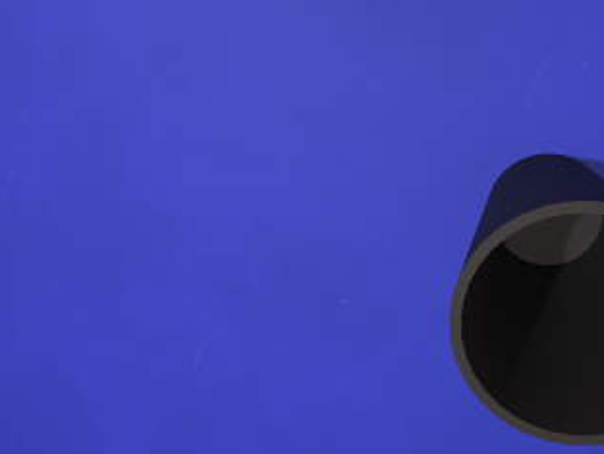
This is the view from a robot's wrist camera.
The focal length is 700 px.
[request] I need to know which is nearer the camera, the spot at pixel (271,317) or the cup located at (579,308).
(A) the spot at pixel (271,317)
(B) the cup located at (579,308)
[reply] B
[request] Can you tell how far the spot at pixel (128,412) is from the camera?
(A) 7 centimeters
(B) 34 centimeters
(C) 20 centimeters
(D) 12 centimeters
[reply] B
[request] 14 centimeters — is the spot at pixel (226,265) closer than that to the camera?
(A) Yes
(B) No
[reply] B
[request] What's the camera depth reading for the spot at pixel (6,62)?
(A) 30 centimeters
(B) 10 centimeters
(C) 17 centimeters
[reply] A
[request] Find the distance between the spot at pixel (273,56) and the camera.
(A) 27 centimeters
(B) 18 centimeters
[reply] A
[request] what depth is the spot at pixel (369,263) at
(A) 49 centimeters
(B) 29 centimeters
(C) 10 centimeters
(D) 17 centimeters
[reply] B
[request] Looking at this photo, what's the depth of the spot at pixel (321,325)?
(A) 30 centimeters
(B) 276 centimeters
(C) 63 centimeters
(D) 132 centimeters
[reply] A
